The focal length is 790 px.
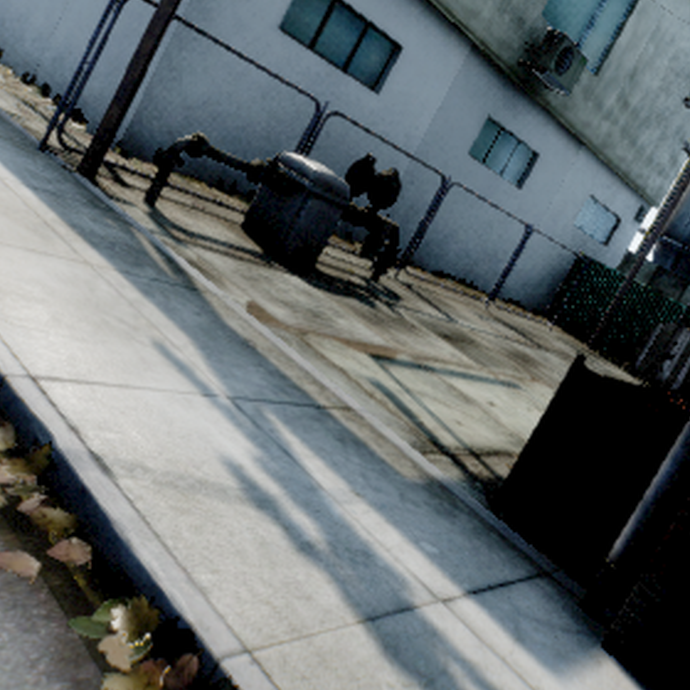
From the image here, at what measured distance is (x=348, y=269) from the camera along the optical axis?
509 inches

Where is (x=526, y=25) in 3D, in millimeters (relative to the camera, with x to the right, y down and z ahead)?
(3988, -7024, 16402)

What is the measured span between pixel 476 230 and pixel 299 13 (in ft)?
27.1

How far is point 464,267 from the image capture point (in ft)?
65.5

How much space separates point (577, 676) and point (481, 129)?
15.4m

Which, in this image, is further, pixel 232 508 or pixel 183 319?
pixel 183 319

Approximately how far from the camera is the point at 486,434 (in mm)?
7468

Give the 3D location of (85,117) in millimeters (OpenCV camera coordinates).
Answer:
(-4119, -3687, 12503)

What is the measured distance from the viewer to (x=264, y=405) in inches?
208

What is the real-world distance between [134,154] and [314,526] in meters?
9.44

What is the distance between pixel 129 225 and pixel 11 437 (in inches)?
184

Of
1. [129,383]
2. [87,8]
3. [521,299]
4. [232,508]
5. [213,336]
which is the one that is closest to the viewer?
[232,508]

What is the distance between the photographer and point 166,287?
6.68m

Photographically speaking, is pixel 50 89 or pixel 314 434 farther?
pixel 50 89

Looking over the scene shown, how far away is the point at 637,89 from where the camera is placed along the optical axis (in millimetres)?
20973

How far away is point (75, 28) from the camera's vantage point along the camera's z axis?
1310 cm

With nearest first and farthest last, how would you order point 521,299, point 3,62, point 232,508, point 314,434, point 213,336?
1. point 232,508
2. point 314,434
3. point 213,336
4. point 3,62
5. point 521,299

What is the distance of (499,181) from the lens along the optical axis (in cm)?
1903

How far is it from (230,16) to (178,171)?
2609 mm

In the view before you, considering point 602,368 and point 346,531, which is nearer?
point 346,531

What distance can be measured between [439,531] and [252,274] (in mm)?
4729

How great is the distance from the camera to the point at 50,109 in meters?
12.8

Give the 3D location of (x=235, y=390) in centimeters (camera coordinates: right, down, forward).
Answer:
(-70, 27, 527)
